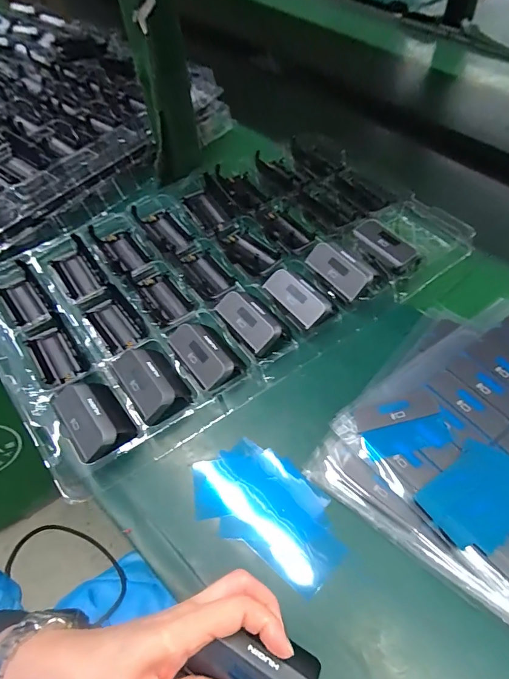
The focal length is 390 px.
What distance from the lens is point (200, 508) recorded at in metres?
0.300

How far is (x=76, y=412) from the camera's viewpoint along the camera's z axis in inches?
13.52

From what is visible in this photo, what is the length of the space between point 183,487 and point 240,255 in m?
0.263

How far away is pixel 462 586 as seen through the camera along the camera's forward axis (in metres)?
0.239

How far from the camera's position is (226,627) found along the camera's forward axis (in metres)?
0.185

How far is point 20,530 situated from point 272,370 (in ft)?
3.449

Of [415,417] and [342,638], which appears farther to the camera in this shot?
[415,417]

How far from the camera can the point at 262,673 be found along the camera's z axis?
17.9 cm

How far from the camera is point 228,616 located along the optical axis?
0.616 feet

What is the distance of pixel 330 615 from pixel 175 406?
211 mm

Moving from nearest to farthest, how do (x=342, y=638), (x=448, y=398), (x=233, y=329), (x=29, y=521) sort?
(x=342, y=638) → (x=448, y=398) → (x=233, y=329) → (x=29, y=521)

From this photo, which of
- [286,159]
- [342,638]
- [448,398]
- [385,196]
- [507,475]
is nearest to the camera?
[342,638]

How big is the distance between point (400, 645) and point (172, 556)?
181 millimetres

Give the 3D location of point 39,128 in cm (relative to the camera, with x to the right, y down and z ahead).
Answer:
(-27.9, -25.8, 59.8)

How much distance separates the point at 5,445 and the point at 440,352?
33.80 inches

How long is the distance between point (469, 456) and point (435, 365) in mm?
91

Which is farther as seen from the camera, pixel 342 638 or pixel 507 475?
pixel 507 475

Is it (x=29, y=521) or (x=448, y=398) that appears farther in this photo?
(x=29, y=521)

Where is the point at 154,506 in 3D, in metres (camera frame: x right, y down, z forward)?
(-0.083, 0.144, 0.305)

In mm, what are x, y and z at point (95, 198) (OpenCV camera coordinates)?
(-200, -164, 557)

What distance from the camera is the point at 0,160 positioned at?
548 mm

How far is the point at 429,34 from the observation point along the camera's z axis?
99.3cm

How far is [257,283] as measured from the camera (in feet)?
1.451
